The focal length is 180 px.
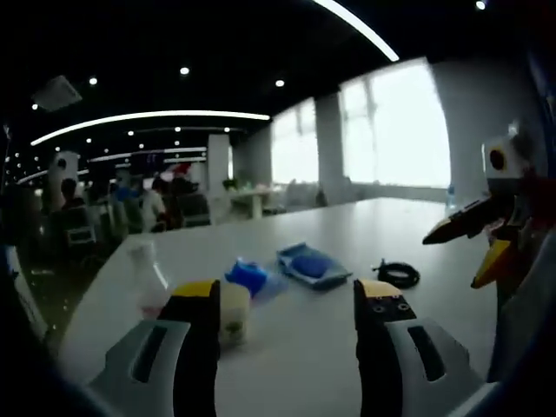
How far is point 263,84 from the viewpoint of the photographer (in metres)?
3.052

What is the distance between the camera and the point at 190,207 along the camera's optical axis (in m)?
2.074

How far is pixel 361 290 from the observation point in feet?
0.289

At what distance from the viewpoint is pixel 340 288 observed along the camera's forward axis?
35.6 cm

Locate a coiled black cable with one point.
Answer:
[397, 274]

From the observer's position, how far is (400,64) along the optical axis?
1.640m

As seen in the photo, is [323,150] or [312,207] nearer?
[312,207]

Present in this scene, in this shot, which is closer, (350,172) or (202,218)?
(202,218)

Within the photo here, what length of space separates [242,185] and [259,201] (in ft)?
1.600

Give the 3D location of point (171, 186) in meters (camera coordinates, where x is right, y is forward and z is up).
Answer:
(-1.512, 2.102, 0.225)

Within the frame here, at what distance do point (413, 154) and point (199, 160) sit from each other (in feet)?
19.451

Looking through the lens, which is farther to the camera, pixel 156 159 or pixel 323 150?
pixel 323 150

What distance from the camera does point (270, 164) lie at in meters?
4.828

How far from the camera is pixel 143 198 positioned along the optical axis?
172.5cm

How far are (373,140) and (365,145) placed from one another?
17.7 cm

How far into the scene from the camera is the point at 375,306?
0.232ft

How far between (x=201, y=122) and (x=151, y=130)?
1504 mm

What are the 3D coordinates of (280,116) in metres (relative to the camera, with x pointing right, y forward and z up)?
(-0.142, 4.287, 2.174)
